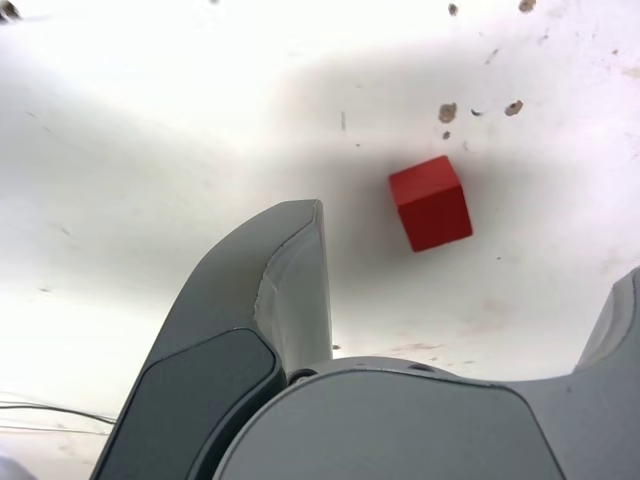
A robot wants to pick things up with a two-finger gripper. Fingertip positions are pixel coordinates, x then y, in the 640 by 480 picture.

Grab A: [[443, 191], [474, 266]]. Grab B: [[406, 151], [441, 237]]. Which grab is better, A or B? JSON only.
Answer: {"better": "B", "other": "finger_hits_object"}

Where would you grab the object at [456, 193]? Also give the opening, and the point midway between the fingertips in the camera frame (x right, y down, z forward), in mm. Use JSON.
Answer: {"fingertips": [[383, 212], [472, 181]], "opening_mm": 62, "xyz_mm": [74, -29, 263]}

